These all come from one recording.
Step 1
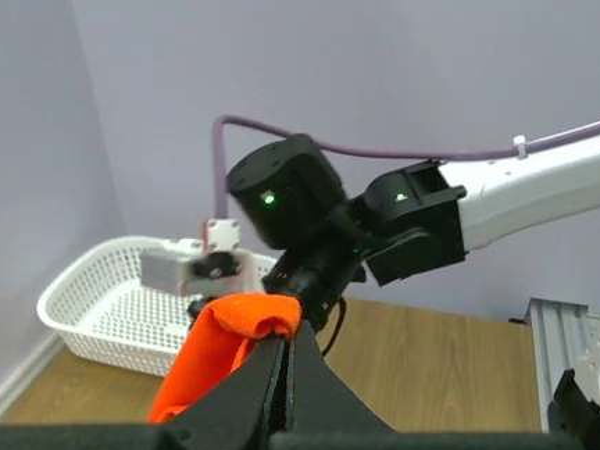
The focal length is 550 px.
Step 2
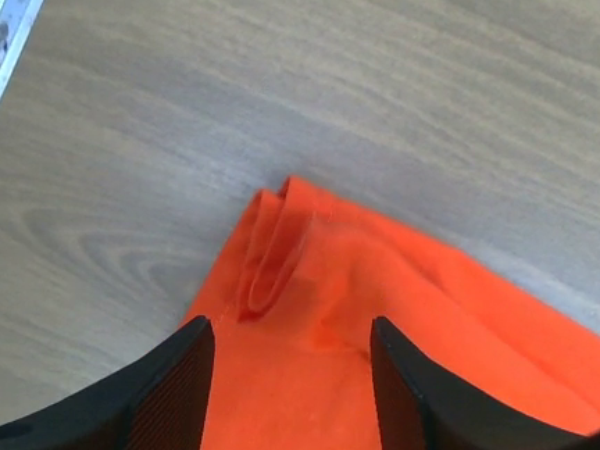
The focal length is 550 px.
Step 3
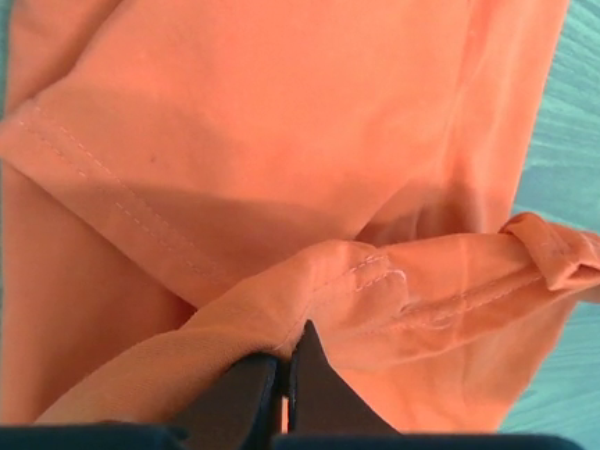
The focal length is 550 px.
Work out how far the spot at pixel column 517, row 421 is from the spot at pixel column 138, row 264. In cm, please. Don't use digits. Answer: thirty-three centimetres
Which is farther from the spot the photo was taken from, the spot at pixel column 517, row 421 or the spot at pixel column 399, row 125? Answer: the spot at pixel column 517, row 421
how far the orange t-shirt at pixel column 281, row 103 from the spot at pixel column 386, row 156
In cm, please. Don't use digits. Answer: five centimetres
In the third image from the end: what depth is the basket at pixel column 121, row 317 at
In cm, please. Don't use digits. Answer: eighty-nine centimetres
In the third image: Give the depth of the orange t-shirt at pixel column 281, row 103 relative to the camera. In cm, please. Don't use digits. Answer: twenty centimetres
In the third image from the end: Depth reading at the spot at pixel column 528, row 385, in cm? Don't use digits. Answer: seventy-six centimetres
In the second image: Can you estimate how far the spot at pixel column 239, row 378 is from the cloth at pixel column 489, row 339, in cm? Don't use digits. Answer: ten centimetres
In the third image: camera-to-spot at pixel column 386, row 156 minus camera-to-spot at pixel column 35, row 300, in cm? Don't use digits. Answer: four centimetres
